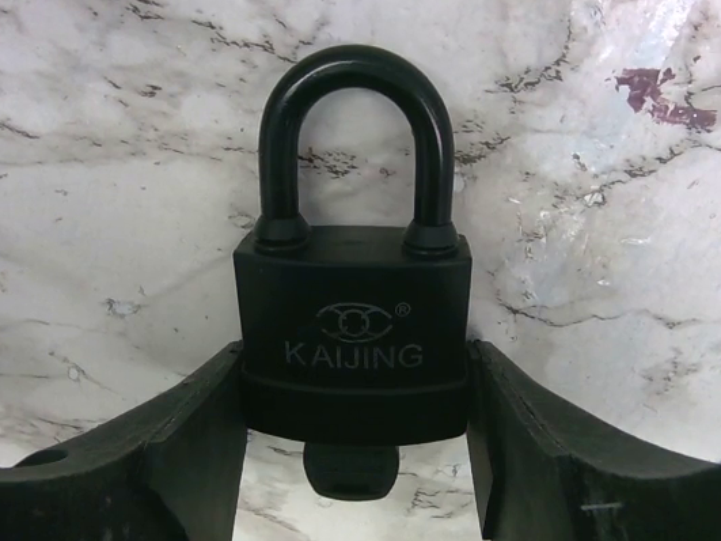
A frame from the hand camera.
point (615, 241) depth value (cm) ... 13.1
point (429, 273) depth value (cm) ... 11.5
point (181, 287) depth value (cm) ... 14.5
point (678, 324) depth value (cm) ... 14.0
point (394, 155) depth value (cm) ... 12.6
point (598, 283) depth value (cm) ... 13.7
